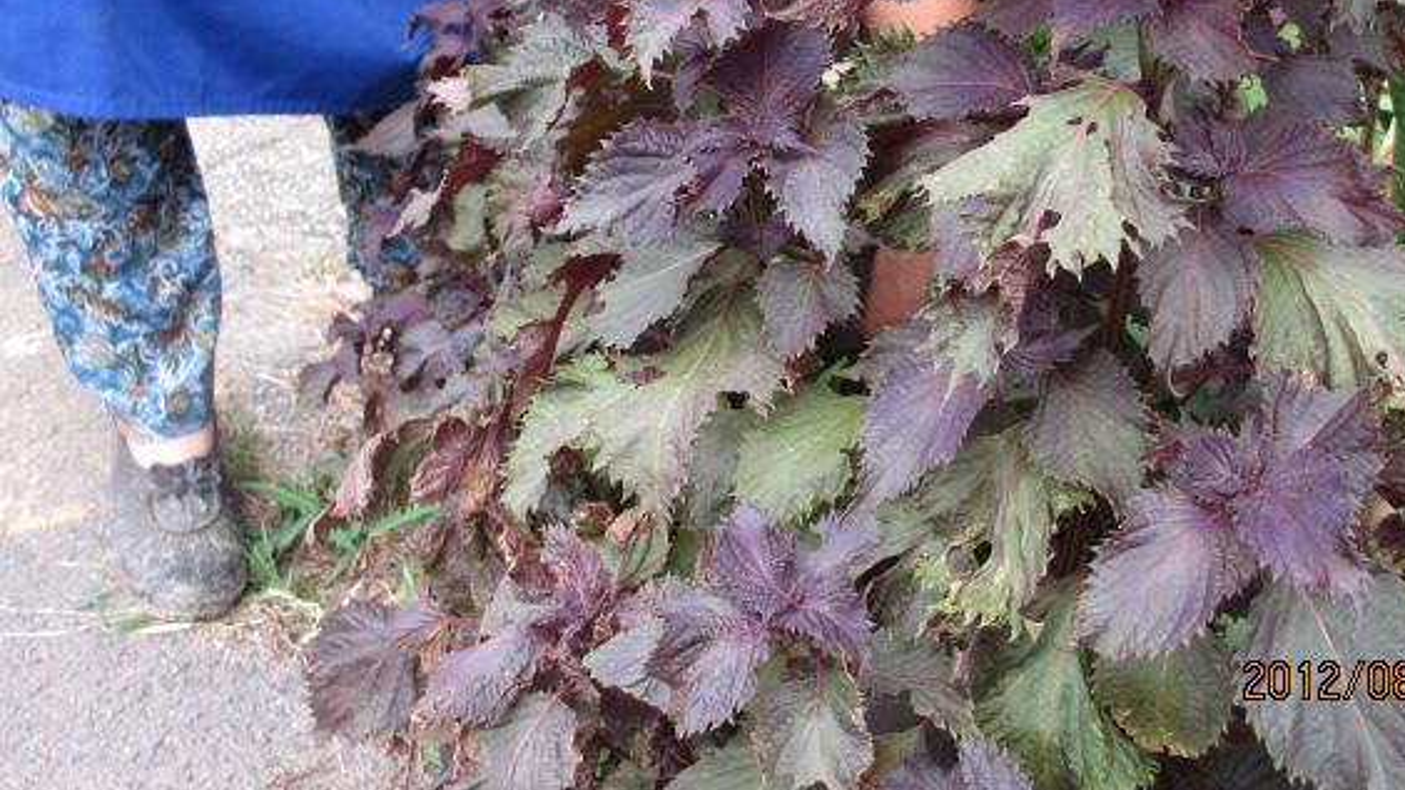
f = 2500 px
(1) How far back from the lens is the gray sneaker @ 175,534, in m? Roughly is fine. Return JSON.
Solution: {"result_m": 1.9}
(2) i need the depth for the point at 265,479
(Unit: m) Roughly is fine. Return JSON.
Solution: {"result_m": 2.1}
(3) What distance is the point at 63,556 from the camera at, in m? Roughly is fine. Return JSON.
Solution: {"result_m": 2.0}
